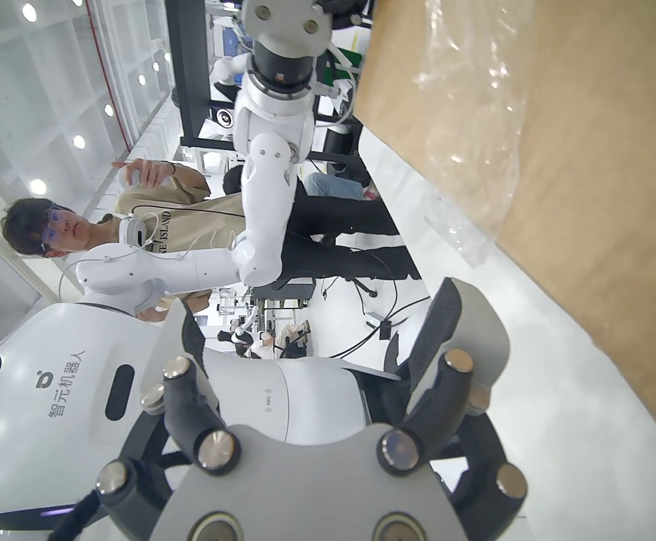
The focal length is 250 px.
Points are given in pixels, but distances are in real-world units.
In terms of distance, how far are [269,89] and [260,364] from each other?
17.03 inches

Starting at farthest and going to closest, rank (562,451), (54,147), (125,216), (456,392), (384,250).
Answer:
(54,147)
(384,250)
(125,216)
(562,451)
(456,392)

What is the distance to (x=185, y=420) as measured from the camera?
0.211ft

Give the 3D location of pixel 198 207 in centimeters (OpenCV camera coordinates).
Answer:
(-40.3, -21.3, 81.6)

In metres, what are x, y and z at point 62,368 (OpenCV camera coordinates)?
(-0.305, 0.114, 0.278)

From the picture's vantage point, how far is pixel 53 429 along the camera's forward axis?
24.5cm

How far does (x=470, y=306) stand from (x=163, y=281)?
20.74 inches

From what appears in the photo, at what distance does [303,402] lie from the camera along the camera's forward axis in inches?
17.63

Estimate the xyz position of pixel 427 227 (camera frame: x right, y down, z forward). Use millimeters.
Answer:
(166, -66, 371)

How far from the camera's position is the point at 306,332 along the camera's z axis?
2935mm

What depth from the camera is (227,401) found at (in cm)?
38.8

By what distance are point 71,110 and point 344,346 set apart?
4708 mm

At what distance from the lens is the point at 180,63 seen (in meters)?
0.513

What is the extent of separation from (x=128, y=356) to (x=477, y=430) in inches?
15.84

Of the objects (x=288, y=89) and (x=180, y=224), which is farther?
(x=180, y=224)

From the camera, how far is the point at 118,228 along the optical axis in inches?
32.03

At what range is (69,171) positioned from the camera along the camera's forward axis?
316.3 cm

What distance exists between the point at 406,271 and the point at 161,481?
1050 mm

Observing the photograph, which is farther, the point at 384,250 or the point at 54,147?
the point at 54,147

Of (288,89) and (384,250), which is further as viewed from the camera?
(384,250)

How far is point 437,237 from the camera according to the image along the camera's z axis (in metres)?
0.350

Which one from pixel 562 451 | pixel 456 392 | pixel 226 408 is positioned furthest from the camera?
pixel 226 408

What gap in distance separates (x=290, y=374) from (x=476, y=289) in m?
0.448
